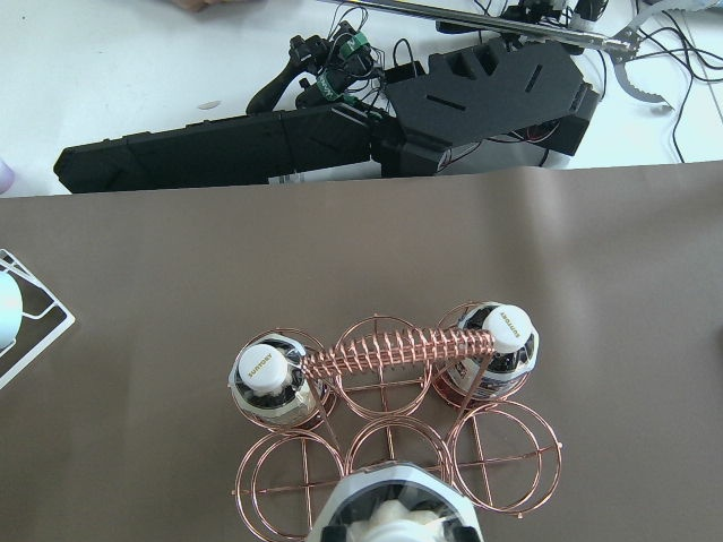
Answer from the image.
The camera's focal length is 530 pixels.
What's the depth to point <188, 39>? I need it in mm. 892 millimetres
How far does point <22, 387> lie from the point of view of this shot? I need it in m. 0.564 metres
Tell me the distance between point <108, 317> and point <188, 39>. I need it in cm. 53.7 centimetres
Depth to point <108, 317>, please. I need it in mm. 591 millimetres
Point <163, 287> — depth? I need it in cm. 60.3 centimetres
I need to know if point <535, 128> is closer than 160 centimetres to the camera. yes
